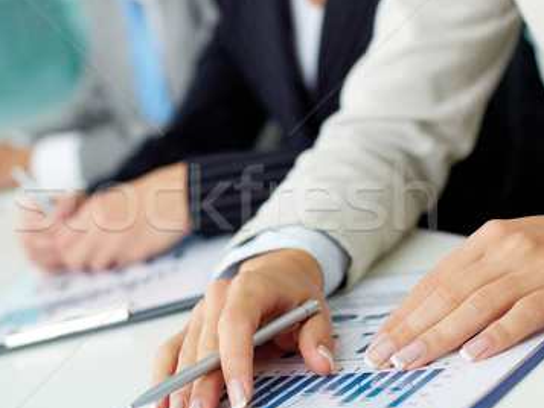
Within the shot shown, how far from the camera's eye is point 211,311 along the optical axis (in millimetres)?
631

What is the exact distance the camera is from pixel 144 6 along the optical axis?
1875mm

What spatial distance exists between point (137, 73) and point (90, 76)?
18 centimetres

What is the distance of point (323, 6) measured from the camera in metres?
1.21

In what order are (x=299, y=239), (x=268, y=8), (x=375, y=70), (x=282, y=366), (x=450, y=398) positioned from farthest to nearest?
(x=268, y=8) → (x=375, y=70) → (x=299, y=239) → (x=282, y=366) → (x=450, y=398)

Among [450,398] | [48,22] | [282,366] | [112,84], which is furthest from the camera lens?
[48,22]

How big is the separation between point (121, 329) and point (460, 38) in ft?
1.36

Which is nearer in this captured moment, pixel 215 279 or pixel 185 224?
pixel 215 279

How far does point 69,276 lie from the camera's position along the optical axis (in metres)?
1.00

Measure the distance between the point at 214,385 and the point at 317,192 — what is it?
258 mm

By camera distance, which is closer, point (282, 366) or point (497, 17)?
point (282, 366)

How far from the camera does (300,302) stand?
2.16 ft

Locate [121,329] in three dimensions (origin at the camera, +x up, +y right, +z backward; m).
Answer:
(-0.11, -0.13, -0.76)

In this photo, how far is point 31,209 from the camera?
1.15m

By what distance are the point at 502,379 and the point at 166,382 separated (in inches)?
7.8

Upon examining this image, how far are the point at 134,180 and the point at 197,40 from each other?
0.50 m

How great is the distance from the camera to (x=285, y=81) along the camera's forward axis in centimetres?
126

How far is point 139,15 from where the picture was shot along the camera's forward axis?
1.93 meters

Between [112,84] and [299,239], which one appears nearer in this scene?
[299,239]

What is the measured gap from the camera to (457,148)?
90cm

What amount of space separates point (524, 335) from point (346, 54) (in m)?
0.69

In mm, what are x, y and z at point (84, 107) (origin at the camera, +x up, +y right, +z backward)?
(225, -435, -2091)

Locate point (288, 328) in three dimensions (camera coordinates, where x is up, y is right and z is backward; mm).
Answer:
(-82, 11, -600)
